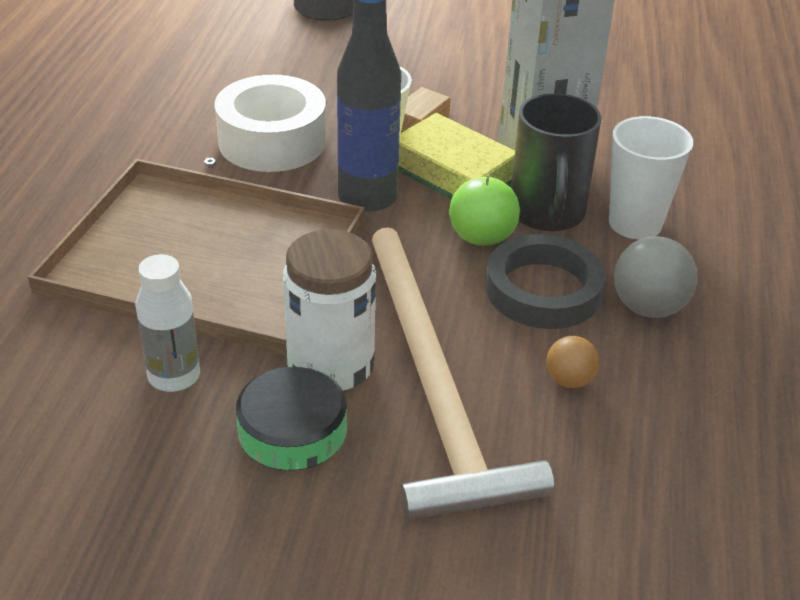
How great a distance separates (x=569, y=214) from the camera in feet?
3.578

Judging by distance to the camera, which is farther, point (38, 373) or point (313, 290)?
point (38, 373)

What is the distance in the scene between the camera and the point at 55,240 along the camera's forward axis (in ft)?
3.499

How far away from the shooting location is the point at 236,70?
1321mm

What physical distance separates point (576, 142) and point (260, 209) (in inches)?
12.29

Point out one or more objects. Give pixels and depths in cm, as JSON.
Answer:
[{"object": "hammer", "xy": [448, 412], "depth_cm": 87.6}]

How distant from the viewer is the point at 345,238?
885 millimetres

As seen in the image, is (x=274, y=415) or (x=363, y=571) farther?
(x=274, y=415)

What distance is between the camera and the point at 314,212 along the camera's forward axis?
1.107 meters

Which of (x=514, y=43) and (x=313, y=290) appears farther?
(x=514, y=43)

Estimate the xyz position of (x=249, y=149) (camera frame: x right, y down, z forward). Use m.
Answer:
(-0.153, -0.153, 1.149)

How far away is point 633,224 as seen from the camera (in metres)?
1.081

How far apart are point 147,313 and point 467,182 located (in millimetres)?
343

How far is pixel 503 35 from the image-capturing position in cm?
140.6

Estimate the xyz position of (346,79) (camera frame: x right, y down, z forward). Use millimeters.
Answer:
(-49, -201, 1031)

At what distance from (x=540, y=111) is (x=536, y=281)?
174 millimetres

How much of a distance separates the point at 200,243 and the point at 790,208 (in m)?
0.588

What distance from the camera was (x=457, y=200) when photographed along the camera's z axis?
1.052 meters
